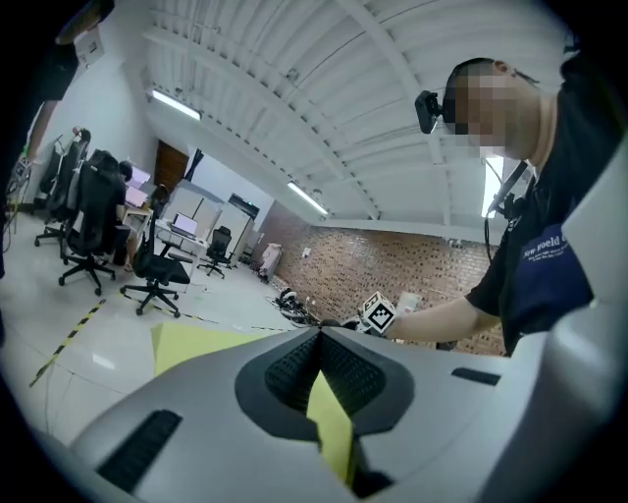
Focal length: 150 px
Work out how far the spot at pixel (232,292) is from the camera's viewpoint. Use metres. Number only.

2.663

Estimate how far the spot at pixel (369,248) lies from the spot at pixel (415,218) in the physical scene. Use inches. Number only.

44.4

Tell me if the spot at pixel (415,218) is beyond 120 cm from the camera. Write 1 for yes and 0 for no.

1

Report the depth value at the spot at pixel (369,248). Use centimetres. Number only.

305.8

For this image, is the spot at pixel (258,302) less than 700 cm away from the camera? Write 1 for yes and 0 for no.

1

